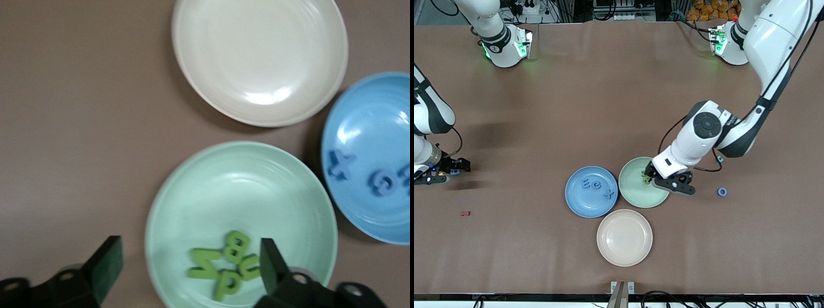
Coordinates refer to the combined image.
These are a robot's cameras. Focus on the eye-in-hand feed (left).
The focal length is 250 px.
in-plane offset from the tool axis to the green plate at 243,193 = Right 0.05 m and up 0.01 m
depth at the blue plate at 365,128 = 0.31 m
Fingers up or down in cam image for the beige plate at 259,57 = Up
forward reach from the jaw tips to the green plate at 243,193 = 0.11 m
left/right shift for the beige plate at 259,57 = Right 0.07 m
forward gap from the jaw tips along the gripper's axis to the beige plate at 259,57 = 0.14 m
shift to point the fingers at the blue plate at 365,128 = Right 0.21 m and up 0.08 m
